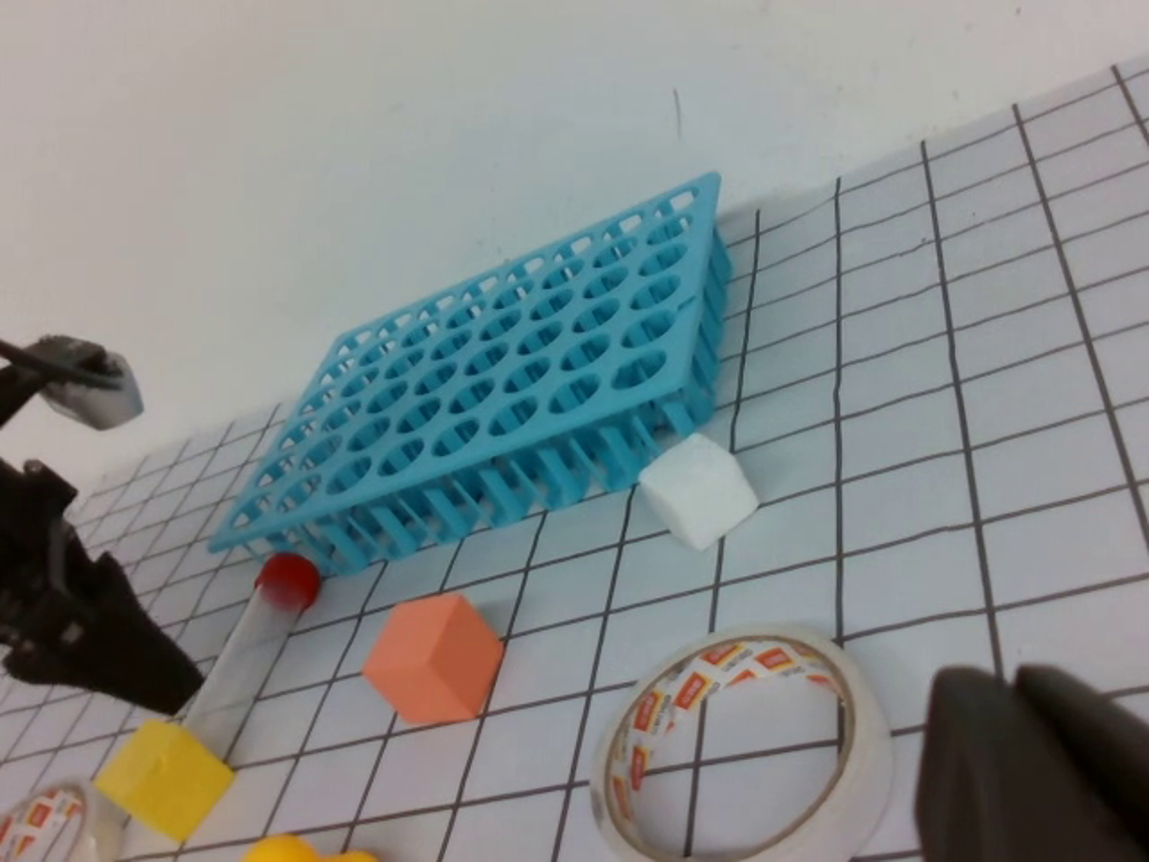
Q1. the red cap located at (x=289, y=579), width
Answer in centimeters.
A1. That'd be about 3.0 cm.

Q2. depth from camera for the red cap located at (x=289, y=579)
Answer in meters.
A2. That's 0.535 m.

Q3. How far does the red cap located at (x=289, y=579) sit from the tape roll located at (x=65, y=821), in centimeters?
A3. Around 14.2 cm.

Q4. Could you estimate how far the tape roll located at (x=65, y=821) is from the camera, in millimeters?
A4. Looks like 487 mm.

